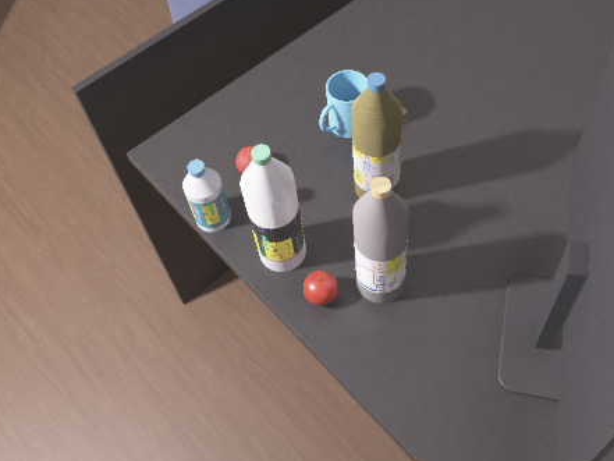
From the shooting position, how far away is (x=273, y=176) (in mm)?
1165

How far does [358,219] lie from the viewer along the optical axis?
114.5 centimetres

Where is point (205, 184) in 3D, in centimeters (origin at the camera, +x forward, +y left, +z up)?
(133.2, 18.2, 8.2)

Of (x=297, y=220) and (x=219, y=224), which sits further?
(x=219, y=224)

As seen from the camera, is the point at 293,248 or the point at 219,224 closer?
the point at 293,248

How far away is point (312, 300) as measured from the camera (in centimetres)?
131.1

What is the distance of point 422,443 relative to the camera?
120.5 cm

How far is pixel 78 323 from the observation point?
2.385 m

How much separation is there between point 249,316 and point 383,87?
128.8 cm

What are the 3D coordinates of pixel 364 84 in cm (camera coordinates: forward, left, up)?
(148.4, -11.5, 29.5)

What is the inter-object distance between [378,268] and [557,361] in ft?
1.117

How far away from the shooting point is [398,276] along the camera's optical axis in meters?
1.270

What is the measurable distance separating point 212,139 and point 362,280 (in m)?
0.484

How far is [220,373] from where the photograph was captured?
7.414ft

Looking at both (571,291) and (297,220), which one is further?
(297,220)

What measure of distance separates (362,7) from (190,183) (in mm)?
680

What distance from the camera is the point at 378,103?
1218 millimetres
